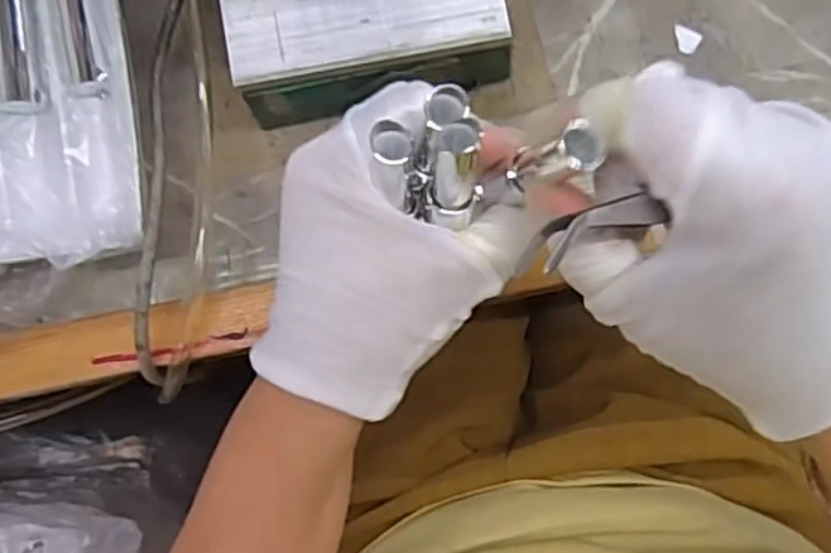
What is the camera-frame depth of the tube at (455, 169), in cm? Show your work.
Edges: (458, 120), (455, 230)
Actual size across the view ≈ 3.5 cm
Apparent size = sqrt((458 - 455)^2 + (230 - 120)^2) = 110 px
Focal length ≈ 770 px
Depth = focal length * actual size / apparent size = 770 * 3.5 / 110 = 24.5 cm
